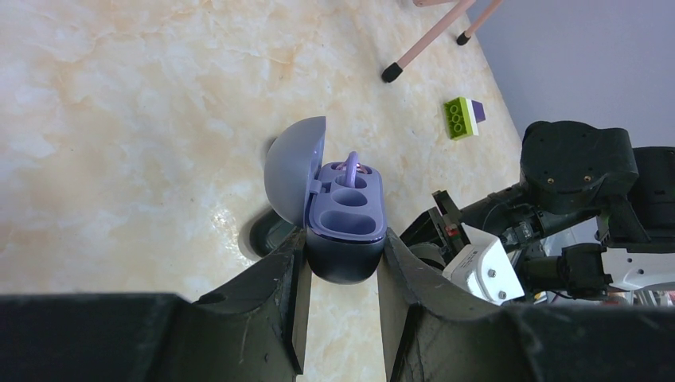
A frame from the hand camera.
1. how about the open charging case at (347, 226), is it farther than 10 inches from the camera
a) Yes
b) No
b
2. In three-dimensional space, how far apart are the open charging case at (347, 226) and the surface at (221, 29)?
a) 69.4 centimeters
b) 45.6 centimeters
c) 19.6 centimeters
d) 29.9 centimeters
d
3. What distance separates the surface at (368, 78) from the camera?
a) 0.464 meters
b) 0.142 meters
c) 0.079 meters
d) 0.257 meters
a
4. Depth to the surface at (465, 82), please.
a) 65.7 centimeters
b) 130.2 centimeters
a
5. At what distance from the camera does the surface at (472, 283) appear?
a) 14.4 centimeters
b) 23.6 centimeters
b
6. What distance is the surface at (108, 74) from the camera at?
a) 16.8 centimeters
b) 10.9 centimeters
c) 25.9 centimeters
c
